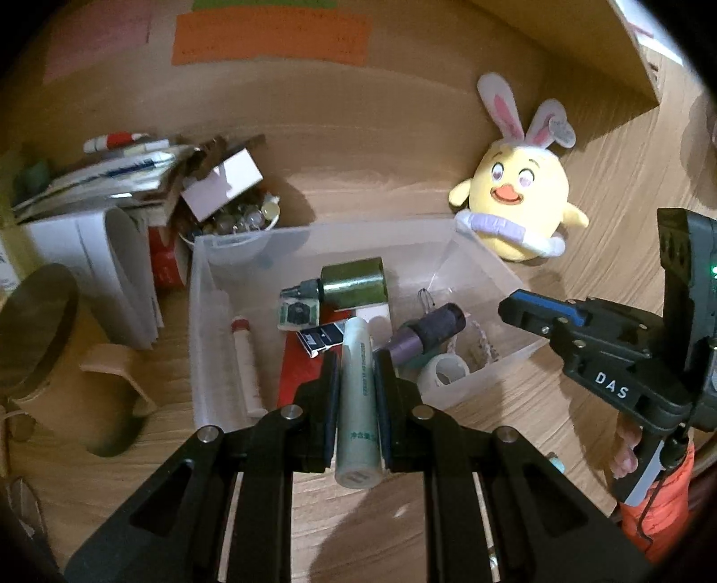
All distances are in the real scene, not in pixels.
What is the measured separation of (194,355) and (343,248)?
158mm

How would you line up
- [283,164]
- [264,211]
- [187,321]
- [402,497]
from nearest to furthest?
[402,497], [187,321], [264,211], [283,164]

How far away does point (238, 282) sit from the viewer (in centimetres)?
22.1

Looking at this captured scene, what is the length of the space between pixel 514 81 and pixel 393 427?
0.478 meters

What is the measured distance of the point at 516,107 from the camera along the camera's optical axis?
0.284 meters

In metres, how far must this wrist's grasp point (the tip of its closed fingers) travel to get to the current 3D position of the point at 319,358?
0.068

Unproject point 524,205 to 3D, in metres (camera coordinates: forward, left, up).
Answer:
(0.297, -0.215, 0.109)

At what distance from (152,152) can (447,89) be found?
34.5cm

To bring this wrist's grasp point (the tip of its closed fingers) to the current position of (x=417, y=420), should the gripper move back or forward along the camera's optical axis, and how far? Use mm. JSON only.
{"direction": "back", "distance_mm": 58}

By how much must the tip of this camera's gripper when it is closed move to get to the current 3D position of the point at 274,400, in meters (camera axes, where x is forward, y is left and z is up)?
(0.054, 0.062, -0.047)

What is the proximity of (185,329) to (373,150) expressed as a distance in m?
0.297

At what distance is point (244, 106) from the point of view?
0.732 ft

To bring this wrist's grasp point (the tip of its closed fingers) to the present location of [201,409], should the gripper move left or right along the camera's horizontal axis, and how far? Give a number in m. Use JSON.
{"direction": "left", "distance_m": 0.069}

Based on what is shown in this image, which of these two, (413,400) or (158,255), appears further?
(158,255)

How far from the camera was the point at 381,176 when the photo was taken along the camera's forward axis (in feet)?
1.156

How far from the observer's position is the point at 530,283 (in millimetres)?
351

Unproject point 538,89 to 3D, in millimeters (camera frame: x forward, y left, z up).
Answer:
(294, -303, 336)

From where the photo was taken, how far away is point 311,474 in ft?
0.497

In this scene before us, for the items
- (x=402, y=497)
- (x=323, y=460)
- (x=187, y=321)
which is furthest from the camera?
(x=187, y=321)

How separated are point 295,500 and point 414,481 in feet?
0.273

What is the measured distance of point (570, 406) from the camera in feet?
0.689

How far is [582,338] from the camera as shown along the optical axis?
0.110m

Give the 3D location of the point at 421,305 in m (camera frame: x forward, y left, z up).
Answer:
(0.282, -0.066, -0.016)

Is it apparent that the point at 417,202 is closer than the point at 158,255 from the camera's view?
No

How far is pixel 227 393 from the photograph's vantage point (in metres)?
0.155

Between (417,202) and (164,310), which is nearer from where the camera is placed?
(164,310)

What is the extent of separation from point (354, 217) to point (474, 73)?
0.283 m
